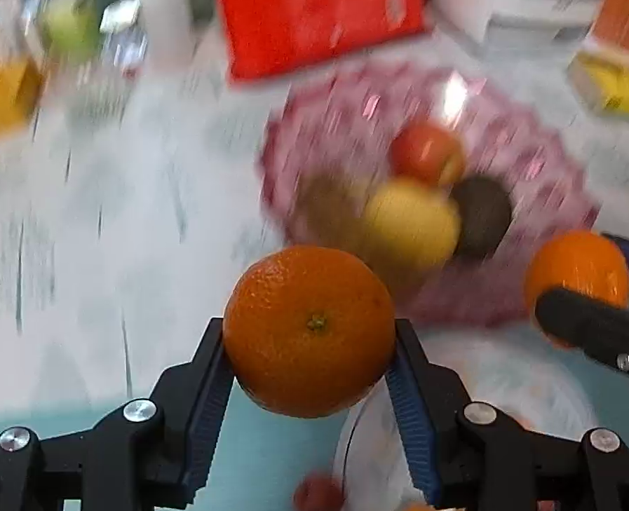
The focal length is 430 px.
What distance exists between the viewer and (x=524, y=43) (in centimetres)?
52.7

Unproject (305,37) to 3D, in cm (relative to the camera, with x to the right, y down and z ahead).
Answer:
(-0.9, -24.1, 43.4)

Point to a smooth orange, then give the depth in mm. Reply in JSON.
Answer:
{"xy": [310, 331], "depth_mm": 97}

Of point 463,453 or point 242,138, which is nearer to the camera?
point 463,453

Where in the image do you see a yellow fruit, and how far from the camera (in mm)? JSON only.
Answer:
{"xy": [411, 221], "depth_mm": 285}

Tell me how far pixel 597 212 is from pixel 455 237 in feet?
0.418

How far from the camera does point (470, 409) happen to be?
3.20 inches

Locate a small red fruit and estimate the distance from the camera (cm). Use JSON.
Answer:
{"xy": [317, 495], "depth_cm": 22.3}

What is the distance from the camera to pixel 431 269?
0.298m

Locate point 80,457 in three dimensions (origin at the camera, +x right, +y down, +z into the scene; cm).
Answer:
(-4.6, 4.1, 7.0)

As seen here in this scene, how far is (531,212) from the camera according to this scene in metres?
0.338

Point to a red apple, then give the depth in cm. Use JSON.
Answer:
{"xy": [425, 154], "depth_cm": 33.8}

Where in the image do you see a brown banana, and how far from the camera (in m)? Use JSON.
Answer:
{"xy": [327, 200], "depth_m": 0.279}

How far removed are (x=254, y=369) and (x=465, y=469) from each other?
5.3 centimetres

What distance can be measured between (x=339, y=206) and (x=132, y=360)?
0.185 m

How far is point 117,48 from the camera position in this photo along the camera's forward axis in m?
0.480

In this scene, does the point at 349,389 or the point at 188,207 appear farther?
the point at 188,207

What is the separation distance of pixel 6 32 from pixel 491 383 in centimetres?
68.8

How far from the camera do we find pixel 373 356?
10.2 cm

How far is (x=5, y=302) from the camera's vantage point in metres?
0.303

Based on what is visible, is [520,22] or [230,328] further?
[520,22]

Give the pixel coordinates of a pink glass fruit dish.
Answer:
[552, 161]

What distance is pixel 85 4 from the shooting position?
404 millimetres
